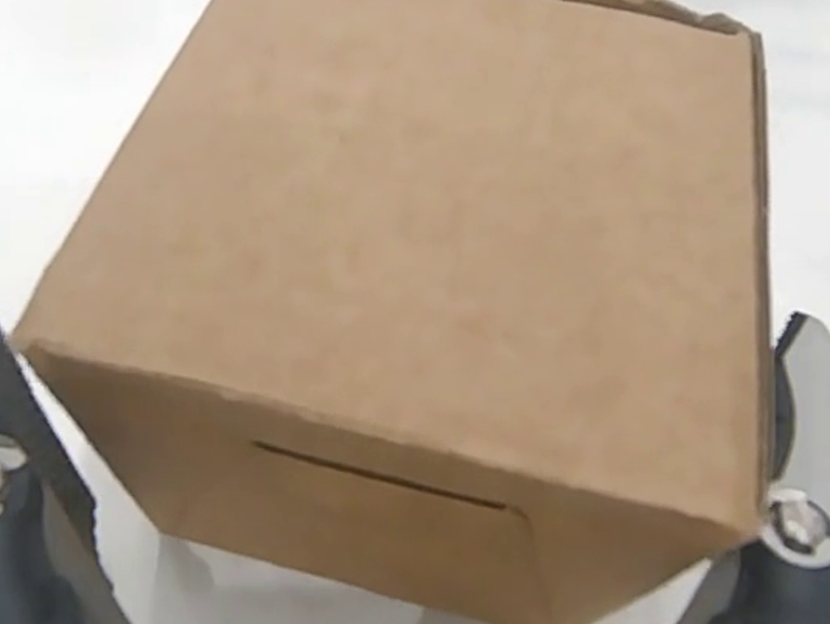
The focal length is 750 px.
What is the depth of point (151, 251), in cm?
9.0
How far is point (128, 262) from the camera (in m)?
0.090
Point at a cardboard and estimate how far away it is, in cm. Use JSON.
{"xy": [408, 302], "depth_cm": 8.8}
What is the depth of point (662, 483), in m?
0.078
